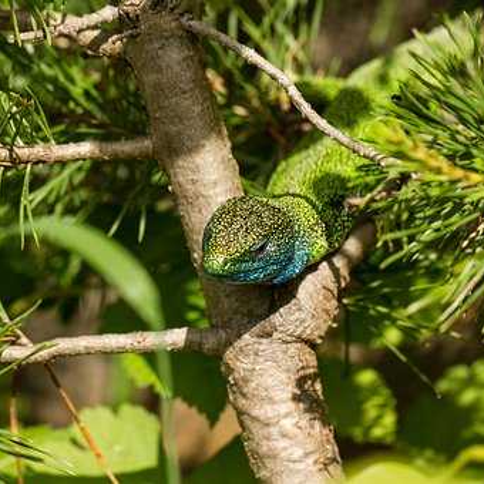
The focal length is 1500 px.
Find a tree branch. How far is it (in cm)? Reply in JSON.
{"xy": [121, 345], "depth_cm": 37.0}
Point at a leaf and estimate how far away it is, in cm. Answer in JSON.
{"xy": [479, 406], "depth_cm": 48.2}
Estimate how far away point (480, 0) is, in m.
0.498
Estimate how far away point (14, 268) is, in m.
0.493
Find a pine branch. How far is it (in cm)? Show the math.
Pixel: (288, 88)
Opposite edges: (182, 17), (387, 162)
Span in the image = √((387 - 182)² + (162 - 17)²) = 251 px
True span ≈ 6.0 cm
Depth = focal length × true span / span in the image = 1500 × 6.0 / 251 = 35.9 cm
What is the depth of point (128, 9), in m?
0.366
